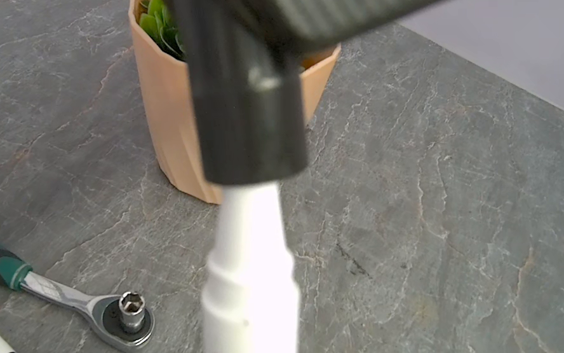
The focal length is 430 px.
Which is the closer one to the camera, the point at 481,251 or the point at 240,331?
the point at 240,331

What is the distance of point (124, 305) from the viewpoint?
231 mm

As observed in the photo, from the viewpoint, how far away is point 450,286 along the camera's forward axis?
1.089ft

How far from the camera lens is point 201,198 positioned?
32.9cm

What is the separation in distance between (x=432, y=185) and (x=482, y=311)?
0.379ft

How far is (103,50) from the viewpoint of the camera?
43.1 cm

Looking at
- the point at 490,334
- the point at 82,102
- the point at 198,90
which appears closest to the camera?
the point at 198,90

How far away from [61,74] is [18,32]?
80mm

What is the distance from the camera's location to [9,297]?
0.249m

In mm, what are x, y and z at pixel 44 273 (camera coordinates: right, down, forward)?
(-158, 60, 266)

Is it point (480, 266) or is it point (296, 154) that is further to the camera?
point (480, 266)

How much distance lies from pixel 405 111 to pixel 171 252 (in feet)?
0.952

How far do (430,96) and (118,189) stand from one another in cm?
34.8

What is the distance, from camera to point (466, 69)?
55.2 cm

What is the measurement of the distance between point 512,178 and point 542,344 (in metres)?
0.163

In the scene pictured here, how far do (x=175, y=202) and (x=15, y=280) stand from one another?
0.399 feet

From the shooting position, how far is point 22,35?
421mm

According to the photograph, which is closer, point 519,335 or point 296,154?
point 296,154

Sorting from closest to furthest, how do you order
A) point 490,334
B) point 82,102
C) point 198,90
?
point 198,90, point 490,334, point 82,102

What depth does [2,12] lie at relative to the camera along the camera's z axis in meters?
0.440

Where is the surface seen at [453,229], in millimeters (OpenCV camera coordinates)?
(141, 43, 371)

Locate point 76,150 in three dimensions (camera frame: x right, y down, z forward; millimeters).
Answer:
(-169, -20, 339)

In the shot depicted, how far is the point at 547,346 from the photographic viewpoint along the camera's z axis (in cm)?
31.6
